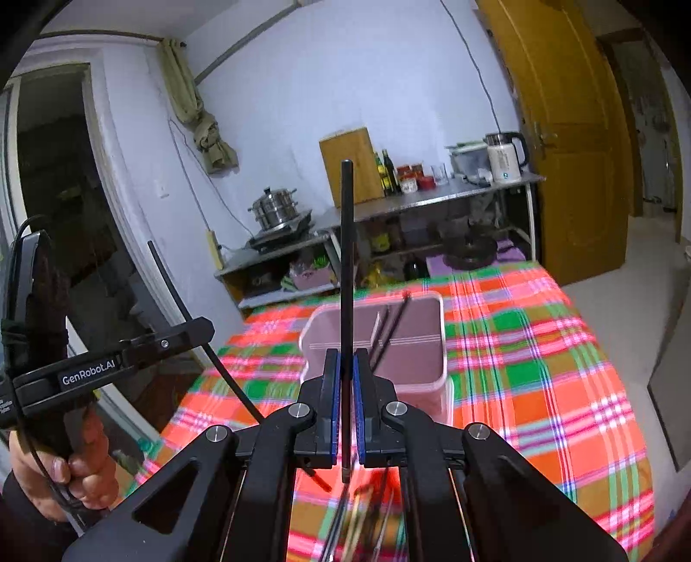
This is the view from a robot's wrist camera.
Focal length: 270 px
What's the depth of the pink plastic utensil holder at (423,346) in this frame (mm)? 240 mm
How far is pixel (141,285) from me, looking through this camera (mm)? 1546 mm
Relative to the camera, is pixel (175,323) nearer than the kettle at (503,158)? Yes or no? no
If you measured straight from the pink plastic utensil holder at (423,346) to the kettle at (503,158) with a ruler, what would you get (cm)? 113.1 cm
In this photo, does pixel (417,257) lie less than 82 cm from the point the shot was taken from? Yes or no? no
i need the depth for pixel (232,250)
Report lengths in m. 1.601 m
